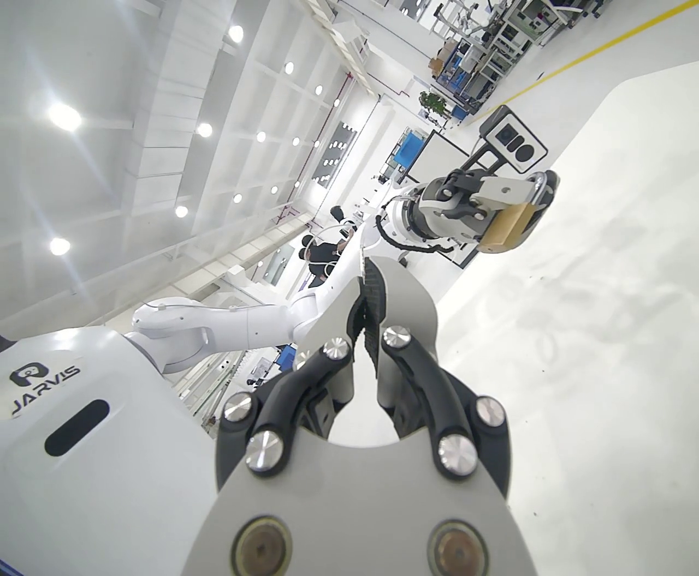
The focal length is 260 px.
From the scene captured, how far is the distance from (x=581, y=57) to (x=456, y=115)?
3.20 m

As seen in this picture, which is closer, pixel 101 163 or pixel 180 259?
pixel 101 163

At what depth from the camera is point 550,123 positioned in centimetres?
227.2

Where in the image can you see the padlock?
(509, 226)

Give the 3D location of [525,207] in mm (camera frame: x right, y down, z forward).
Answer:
(114, -46, 178)

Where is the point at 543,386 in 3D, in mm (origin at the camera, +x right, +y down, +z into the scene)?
(199, 122, 274)

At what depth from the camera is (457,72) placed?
4.76 meters

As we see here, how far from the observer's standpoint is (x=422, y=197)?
0.888 feet

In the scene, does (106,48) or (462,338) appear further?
(106,48)

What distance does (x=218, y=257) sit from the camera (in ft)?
17.45

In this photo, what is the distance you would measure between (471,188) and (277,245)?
6.12 metres

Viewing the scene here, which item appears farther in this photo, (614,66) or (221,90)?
(221,90)

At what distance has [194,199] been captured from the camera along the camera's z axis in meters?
3.98

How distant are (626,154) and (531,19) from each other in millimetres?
5410

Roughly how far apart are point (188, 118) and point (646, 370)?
427.7 cm

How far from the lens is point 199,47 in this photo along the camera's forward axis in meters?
2.69

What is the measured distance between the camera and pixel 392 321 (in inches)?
3.89

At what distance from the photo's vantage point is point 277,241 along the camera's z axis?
596.5 centimetres
